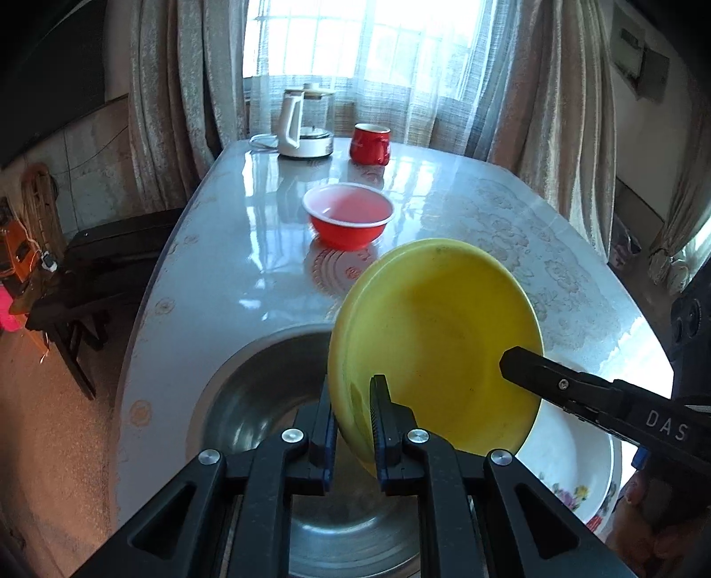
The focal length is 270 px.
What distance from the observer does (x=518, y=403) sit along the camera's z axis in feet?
0.415

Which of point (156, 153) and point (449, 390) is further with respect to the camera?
point (156, 153)

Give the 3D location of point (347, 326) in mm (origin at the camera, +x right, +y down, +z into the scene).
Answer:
(-2, 6, 100)

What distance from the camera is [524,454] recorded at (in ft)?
0.621

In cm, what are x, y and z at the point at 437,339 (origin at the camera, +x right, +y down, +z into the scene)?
(4.8, 1.7, 14.8)

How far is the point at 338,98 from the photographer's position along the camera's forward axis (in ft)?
2.712

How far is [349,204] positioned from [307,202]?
0.073 metres

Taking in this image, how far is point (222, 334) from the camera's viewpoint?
0.235 metres

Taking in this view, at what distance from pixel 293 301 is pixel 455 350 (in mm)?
174

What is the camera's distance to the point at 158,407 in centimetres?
17.7

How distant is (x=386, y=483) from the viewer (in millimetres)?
62

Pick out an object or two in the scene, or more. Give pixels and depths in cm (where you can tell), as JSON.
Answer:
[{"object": "white kettle", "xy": [304, 129]}, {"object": "red bowl", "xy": [349, 218]}, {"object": "red mug", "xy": [371, 142], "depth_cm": 50.4}, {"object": "large steel basin", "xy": [249, 400], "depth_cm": 17.0}, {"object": "dark chair", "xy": [89, 275]}, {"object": "yellow bowl", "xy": [437, 342], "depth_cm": 14.8}]

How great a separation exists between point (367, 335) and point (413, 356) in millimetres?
31

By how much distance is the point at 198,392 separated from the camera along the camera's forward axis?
0.638 ft

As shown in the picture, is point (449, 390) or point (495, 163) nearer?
point (449, 390)

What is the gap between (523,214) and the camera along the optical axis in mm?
539

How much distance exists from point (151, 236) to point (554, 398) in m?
1.249

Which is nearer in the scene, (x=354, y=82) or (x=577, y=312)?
(x=577, y=312)
